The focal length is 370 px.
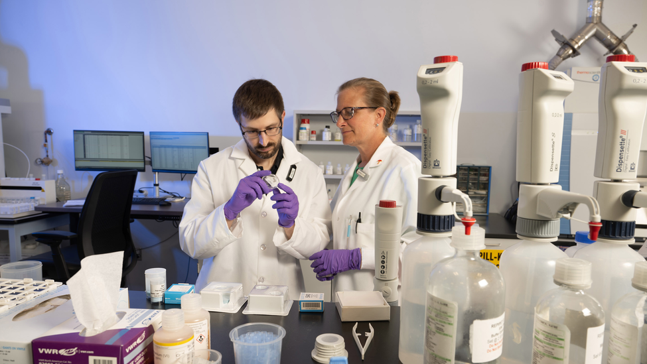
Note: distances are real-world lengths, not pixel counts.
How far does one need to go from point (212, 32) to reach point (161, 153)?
1.21 meters

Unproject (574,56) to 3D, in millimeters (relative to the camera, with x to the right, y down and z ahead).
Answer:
(2008, -1009, 2984)

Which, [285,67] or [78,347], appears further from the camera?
[285,67]

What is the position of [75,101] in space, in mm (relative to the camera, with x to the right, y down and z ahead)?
(-2432, -787, 3652)

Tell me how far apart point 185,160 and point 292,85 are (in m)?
1.18

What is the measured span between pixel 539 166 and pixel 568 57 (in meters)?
2.95

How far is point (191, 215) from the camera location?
63.2 inches

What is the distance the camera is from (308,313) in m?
1.05

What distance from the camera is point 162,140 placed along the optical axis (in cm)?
334

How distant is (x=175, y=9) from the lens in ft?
11.3

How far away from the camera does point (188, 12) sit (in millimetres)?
3449

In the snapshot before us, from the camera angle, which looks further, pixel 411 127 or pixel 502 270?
pixel 411 127

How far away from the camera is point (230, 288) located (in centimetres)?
108

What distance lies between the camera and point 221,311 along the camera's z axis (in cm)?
105

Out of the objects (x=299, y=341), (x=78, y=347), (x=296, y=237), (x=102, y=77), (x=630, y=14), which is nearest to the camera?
(x=78, y=347)

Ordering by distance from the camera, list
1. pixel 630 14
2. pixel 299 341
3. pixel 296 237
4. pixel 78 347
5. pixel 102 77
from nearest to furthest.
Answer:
1. pixel 78 347
2. pixel 299 341
3. pixel 296 237
4. pixel 630 14
5. pixel 102 77

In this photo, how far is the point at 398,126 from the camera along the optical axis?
3314 mm

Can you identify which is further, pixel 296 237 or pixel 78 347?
pixel 296 237

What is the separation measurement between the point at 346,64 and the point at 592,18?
1.97 meters

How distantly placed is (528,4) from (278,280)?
3.11m

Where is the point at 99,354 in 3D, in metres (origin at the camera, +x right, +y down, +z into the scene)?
(-0.38, 0.29, 0.63)

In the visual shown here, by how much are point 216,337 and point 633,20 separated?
152 inches

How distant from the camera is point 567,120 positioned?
266cm
